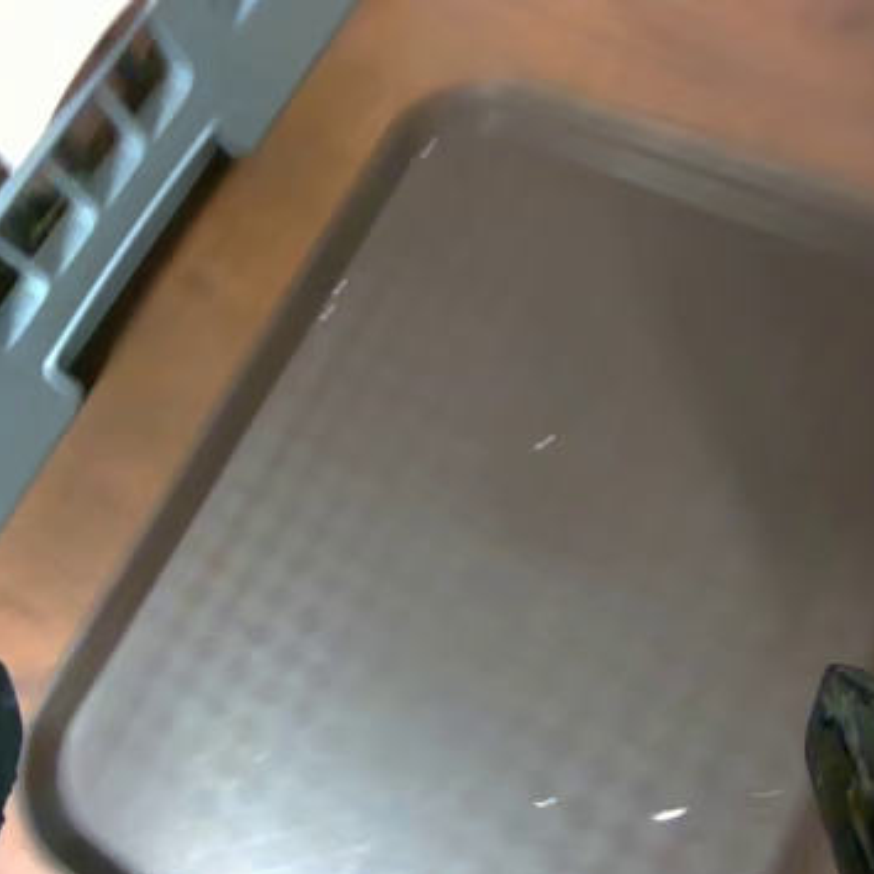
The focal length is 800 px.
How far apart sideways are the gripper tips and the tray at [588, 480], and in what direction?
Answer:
Right: 7.7 centimetres
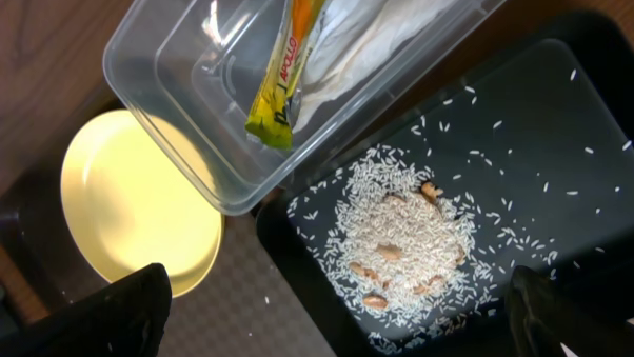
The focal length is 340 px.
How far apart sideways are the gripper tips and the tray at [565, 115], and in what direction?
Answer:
Right: 15.8 centimetres
